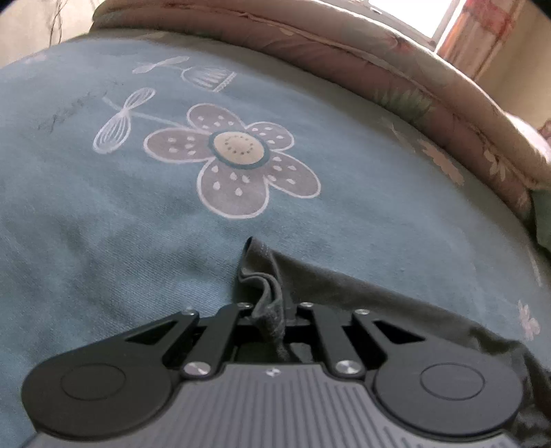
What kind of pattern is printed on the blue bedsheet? Floral
Measure the rolled pink floral quilt seen at column 395, row 79 to the teal flowered bedsheet seen at column 103, row 206, straight line. 648 mm.
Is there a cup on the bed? No, there is no cup on the bed.
Which sits closer to the camera, the rolled pink floral quilt seen at column 395, row 79 or the dark grey garment seen at column 344, row 293, in this frame? The dark grey garment.
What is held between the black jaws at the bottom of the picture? It is a piece of dark grey cloth.
